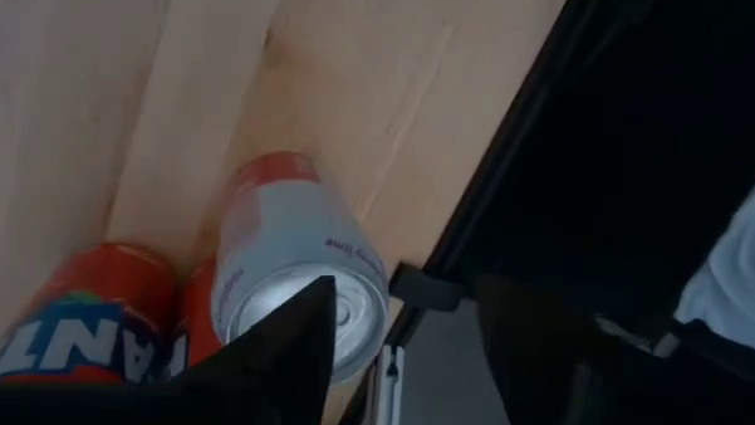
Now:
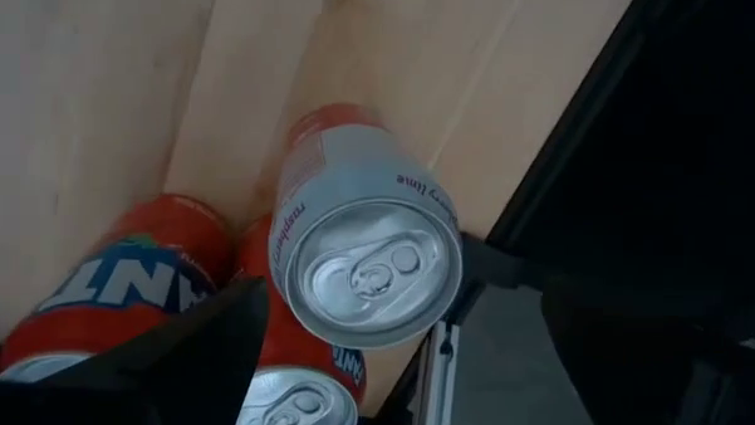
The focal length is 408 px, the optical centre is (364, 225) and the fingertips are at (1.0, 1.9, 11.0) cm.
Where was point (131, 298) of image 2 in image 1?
[74, 361]
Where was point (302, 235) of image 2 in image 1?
[241, 297]
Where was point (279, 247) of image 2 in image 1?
[220, 307]
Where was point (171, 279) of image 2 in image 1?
[115, 335]
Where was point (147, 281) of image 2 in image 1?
[90, 340]
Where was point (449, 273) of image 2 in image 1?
[377, 320]
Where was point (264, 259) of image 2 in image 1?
[208, 314]
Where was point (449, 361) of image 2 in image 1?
[395, 383]
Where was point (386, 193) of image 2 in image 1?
[316, 257]
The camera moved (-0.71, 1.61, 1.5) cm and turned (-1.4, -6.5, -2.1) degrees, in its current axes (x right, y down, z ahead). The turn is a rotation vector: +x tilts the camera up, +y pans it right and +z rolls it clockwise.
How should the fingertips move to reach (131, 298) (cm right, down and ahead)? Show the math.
Same point in image 1: (74, 361)
Lens distortion: small
Without the rotation = (74, 361) rotated by (1.4, 6.5, 2.1) degrees = (136, 332)
Shift in y = 332 - 298 = 34 px
Pixels from centre = 332 - 225 = 107 px
Depth = (focal length · move down - pixels from centre · move ahead) / shift = (408 · 1.61 - 107 · 1.5) / 34 = (656.88 - 160.5) / 34 = 496.38 / 34 = 14.6 cm
Right of the camera = (x - centre x) · depth / focal length = (131 - 364) · 14.6 / 408 = -8.3 cm
Down from the camera = (y - centre y) · depth / focal length = (298 - 225) · 14.6 / 408 = 2.6 cm
Offset = (right, down, depth) - fingertips = (-8.3, 2.6, 14.6) - (1.0, 1.9, 11.0) = (-9.3, 0.7, 3.6) cm
Between the fingers? no
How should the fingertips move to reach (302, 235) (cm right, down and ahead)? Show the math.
Same point in image 1: (241, 297)
Lens distortion: small
Without the rotation = (241, 297) rotated by (1.4, 6.5, 2.1) degrees = (288, 281)
Shift in y = 281 - 235 = 46 px
Pixels from centre = 281 - 225 = 56 px
Depth = (focal length · move down - pixels from centre · move ahead) / shift = (408 · 1.61 - 56 · 1.5) / 46 = (656.88 - 84) / 46 = 572.88 / 46 = 12.5 cm
Right of the camera = (x - centre x) · depth / focal length = (302 - 364) · 12.5 / 408 = -1.9 cm
Down from the camera = (y - centre y) · depth / focal length = (235 - 225) · 12.5 / 408 = 0.3 cm
Offset = (right, down, depth) - fingertips = (-1.9, 0.3, 12.5) - (1.0, 1.9, 11.0) = (-2.9, -1.6, 1.5) cm
Between the fingers? no
